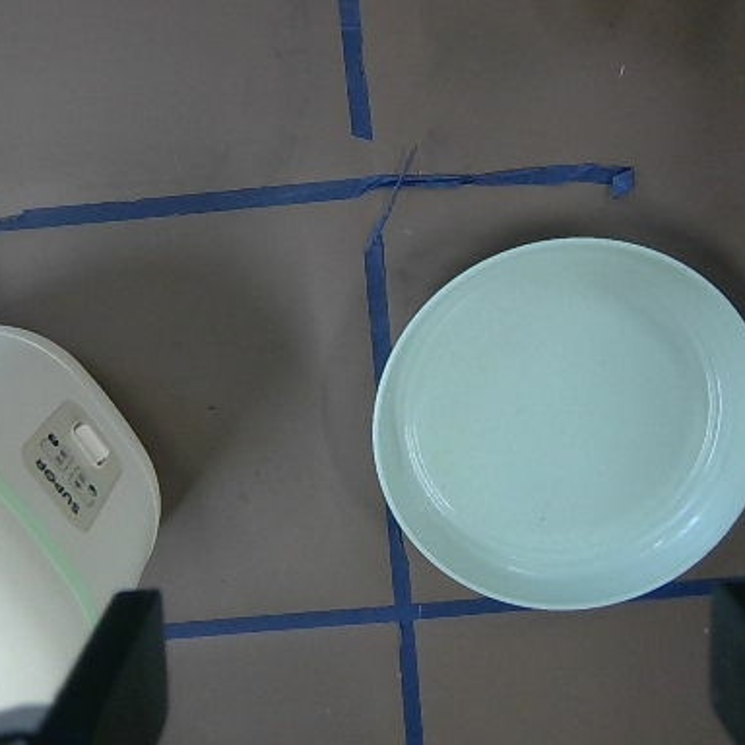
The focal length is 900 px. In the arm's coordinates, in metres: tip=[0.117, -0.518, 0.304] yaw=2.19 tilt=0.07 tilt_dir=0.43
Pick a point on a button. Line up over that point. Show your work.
Button: pixel (92, 445)
Going straight down, the gripper lands at: (397, 296)
Gap right in the image ≈ -0.138 m
Gap up in the image ≈ -0.053 m
Image right, in the arm's axes = (cos(yaw), sin(yaw)) = (cos(2.19), sin(2.19)) = (-0.580, 0.814)
Image up, in the arm's axes = (-sin(yaw), cos(yaw)) = (-0.814, -0.580)
Move = gap right × image right + gap up × image up = -0.138 × (-0.580, 0.814) + (-0.053) × (-0.814, -0.580) = (0.123, -0.082) m
Goal = tip + move = (0.117, -0.518) + (0.123, -0.082) = (0.240, -0.600) m
Length of the move = √(0.123² + (-0.082)²) = 0.148 m
Lined up already (within 0.02 m)? 0.148 ≥ 0.02, so no
